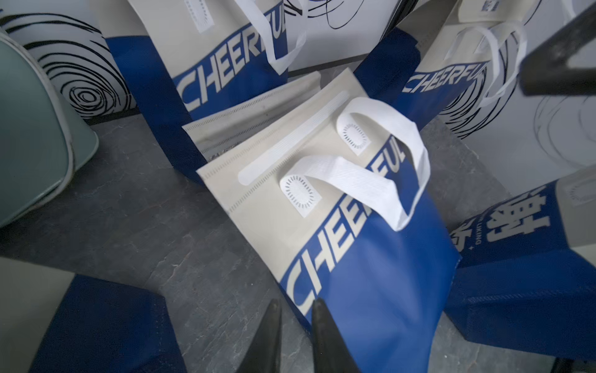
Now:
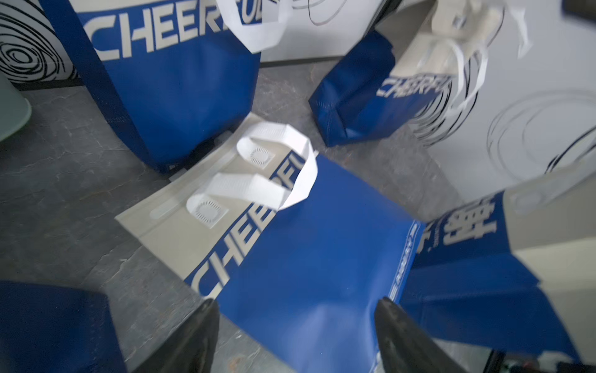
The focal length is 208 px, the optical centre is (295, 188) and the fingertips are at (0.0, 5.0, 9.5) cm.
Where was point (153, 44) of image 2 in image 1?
[220, 84]
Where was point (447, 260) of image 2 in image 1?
[493, 259]
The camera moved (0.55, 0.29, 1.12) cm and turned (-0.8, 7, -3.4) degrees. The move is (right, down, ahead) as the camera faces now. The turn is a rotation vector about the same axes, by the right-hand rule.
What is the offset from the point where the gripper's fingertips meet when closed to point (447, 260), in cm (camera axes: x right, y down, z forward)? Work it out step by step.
Match in image 1: (493, 259)
Lens distortion: small
Without the rotation = (493, 259) rotated by (0.8, -7, 3.4) degrees = (445, 259)
Disparity in x = 445 − 447 = -2 px, too small to triangulate
Depth ≈ 27.0 cm
Right of the camera ≈ 19.7 cm
Down from the camera ≈ 8.8 cm
Offset = (right, down, depth) − fingertips = (19.7, 8.8, 27.0) − (0.0, 5.0, 9.5) = (19.7, 3.8, 17.5) cm
Between the fingers? no
